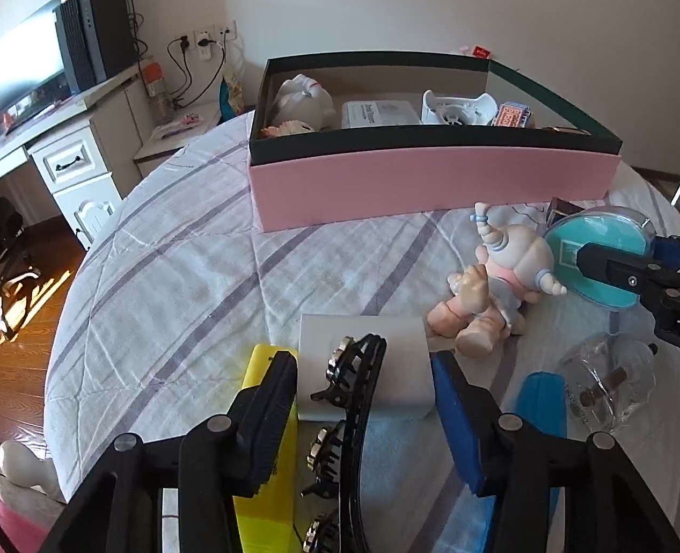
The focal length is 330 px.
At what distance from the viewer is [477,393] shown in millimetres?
85

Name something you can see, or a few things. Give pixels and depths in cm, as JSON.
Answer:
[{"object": "blue tube", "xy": [539, 405], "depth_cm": 10.2}, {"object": "black hair clip", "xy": [357, 432], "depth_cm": 8.9}, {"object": "yellow highlighter", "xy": [265, 518], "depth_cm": 8.4}, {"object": "white block", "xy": [403, 371], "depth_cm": 11.0}]

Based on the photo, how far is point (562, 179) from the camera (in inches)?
7.74

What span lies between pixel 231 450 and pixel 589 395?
0.446 ft

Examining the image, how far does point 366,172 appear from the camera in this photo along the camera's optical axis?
0.177 metres

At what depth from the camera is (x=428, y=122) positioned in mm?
210

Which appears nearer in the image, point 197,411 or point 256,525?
point 256,525

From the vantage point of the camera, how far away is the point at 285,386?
0.096 m

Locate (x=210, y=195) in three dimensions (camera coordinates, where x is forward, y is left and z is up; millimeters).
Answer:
(224, 96, 59)

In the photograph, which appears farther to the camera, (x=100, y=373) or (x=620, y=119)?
(x=620, y=119)

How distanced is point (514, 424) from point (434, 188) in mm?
155

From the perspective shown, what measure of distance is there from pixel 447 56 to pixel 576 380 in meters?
0.382

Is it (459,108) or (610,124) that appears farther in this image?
(610,124)

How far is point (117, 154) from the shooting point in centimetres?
83.8

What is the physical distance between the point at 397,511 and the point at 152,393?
0.372ft

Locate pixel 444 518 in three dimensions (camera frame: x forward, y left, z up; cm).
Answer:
(8.9, -3.5, -8.6)

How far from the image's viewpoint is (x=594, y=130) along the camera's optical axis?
0.202 meters

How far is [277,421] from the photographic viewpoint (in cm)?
8.5
